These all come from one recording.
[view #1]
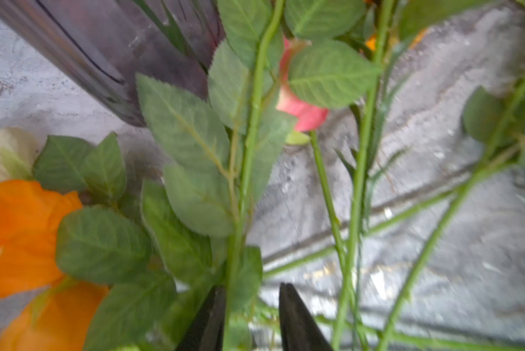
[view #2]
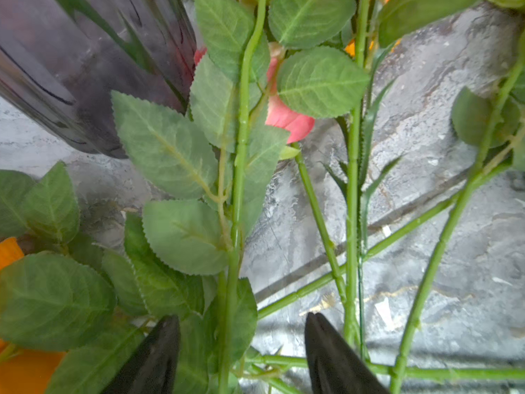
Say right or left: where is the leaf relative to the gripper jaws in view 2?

left

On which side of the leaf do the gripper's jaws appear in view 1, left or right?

right

